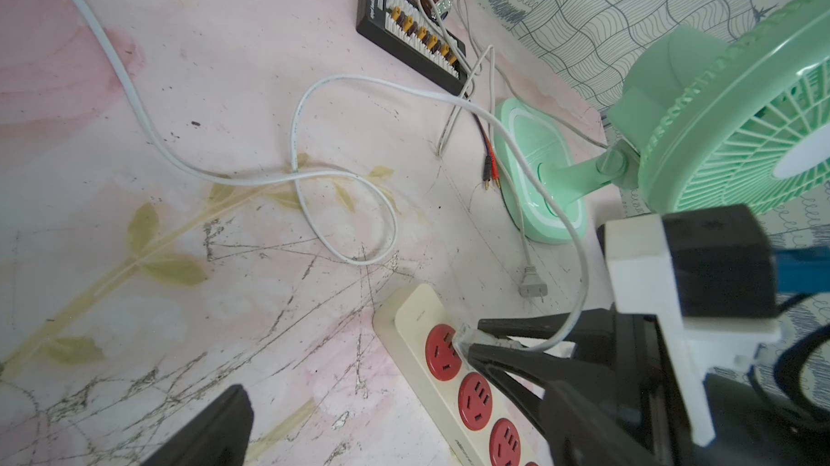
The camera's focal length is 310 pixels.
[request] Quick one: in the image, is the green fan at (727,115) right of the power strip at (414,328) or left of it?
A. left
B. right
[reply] B. right
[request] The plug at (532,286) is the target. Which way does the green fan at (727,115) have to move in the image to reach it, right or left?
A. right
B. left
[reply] B. left
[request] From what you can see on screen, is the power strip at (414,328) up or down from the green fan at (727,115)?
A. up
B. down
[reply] B. down
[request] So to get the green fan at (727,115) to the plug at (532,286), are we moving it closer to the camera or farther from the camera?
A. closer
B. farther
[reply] B. farther
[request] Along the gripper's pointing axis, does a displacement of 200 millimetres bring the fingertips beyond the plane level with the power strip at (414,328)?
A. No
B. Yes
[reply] B. Yes
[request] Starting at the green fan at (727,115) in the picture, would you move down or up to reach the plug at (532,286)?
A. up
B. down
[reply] B. down
